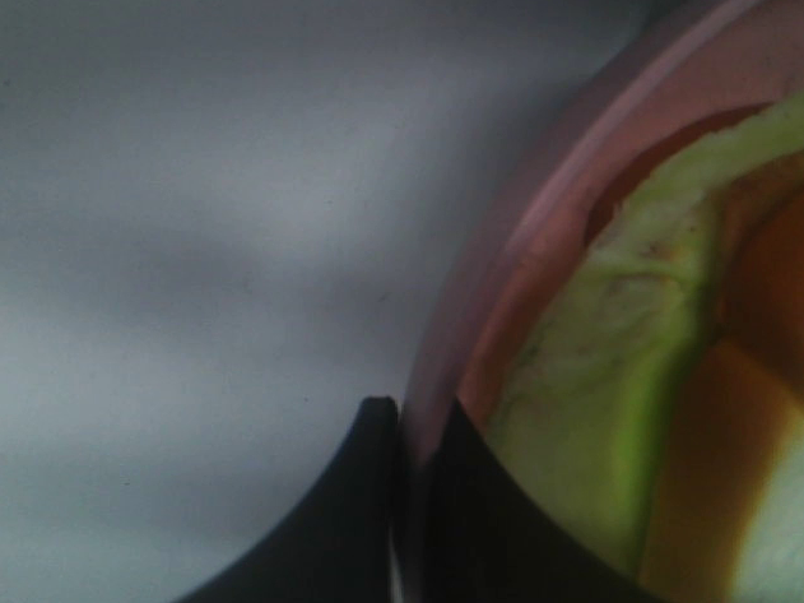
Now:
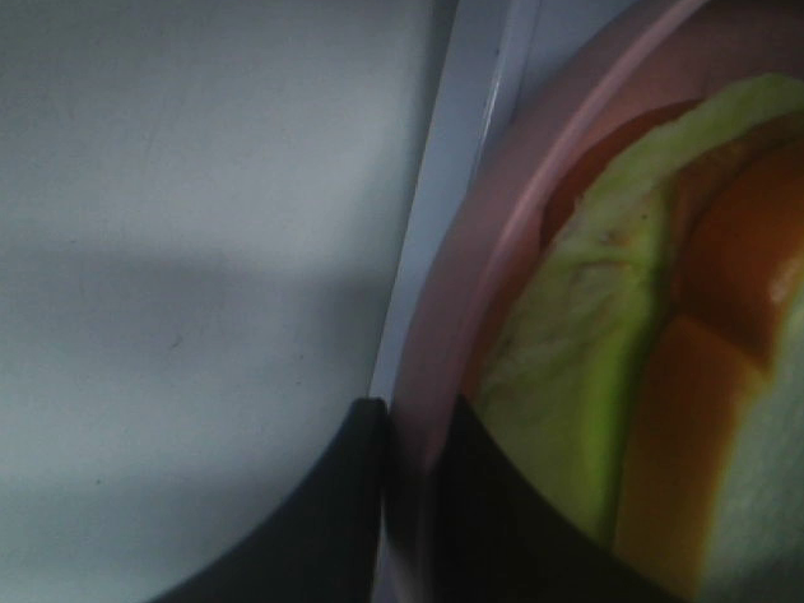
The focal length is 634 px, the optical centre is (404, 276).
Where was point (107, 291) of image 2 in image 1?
[344, 242]
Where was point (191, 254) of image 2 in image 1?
[411, 222]
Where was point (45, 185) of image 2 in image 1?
[319, 147]
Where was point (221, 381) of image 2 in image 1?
[410, 333]
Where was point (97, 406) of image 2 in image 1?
[317, 335]
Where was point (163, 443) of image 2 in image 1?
[358, 376]
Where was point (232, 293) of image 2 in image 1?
[434, 260]
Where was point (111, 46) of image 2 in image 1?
[390, 40]
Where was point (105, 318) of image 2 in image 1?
[338, 264]
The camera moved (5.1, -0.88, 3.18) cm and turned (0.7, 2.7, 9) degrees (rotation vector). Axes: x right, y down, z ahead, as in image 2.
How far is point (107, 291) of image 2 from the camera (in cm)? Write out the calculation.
In image 1: (344, 242)
Lens distortion: small
Without the rotation = (344, 242) rotated by (-0.7, -2.7, -9) degrees = (310, 262)
Shift in x = 310 - 107 = 203 px
Pixels from centre = 310 - 404 = -94 px
Depth = (focal length * move right - pixels from centre * move ahead) / shift = (634 * 5.1 - (-94) * 3.18) / 203 = (3233.4 - (-298.92)) / 203 = 3532.32 / 203 = 17.4 cm
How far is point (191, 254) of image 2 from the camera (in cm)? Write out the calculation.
In image 1: (411, 222)
Lens distortion: small
Without the rotation = (411, 222) rotated by (-0.7, -2.7, -9) degrees = (373, 232)
Shift in x = 373 - 191 = 182 px
Pixels from centre = 373 - 404 = -31 px
Depth = (focal length * move right - pixels from centre * move ahead) / shift = (634 * 5.1 - (-31) * 3.18) / 182 = (3233.4 - (-98.58)) / 182 = 3331.98 / 182 = 18.3 cm
